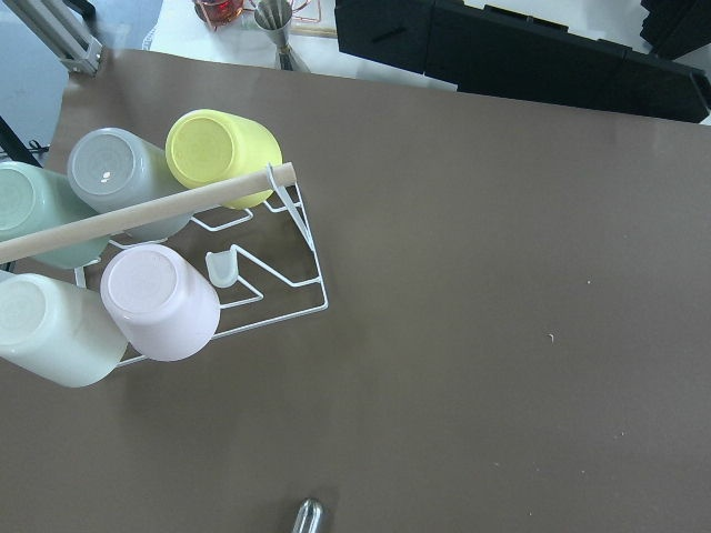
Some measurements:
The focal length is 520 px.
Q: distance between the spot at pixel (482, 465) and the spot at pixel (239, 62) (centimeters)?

55.0

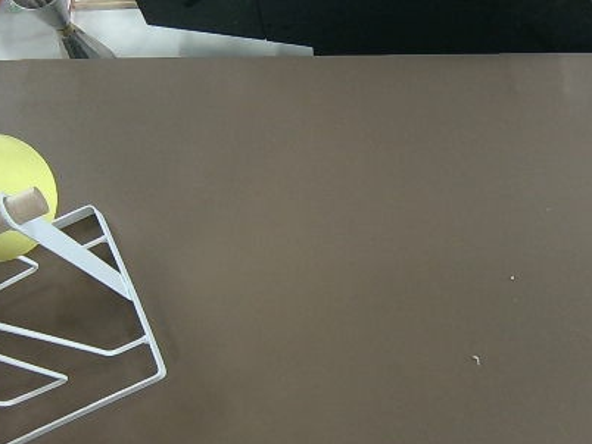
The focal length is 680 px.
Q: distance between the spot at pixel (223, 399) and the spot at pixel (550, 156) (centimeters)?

29.0

